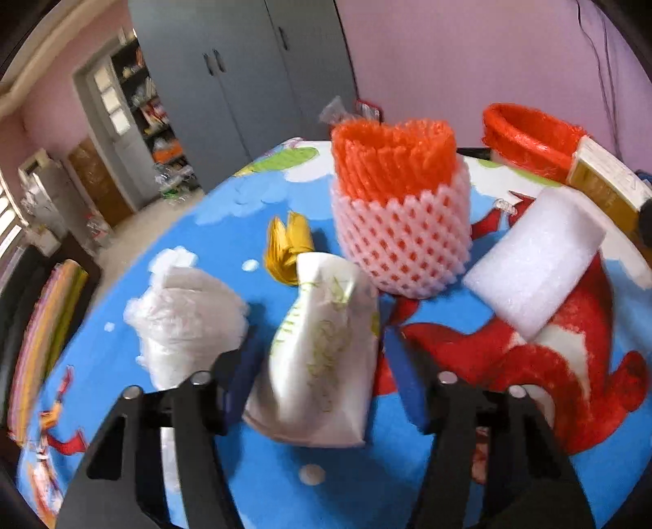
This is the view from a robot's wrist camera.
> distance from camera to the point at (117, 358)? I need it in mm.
164 millimeters from the camera.
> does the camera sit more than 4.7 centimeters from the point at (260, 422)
Yes.
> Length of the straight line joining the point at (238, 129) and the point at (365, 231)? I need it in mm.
About 1596 millimeters apart.
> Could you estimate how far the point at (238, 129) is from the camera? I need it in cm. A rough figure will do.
Maybe 135 centimeters.
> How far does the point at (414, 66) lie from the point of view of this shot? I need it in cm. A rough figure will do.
68 centimeters or so.
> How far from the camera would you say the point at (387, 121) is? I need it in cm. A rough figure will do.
It's 115 centimeters away.
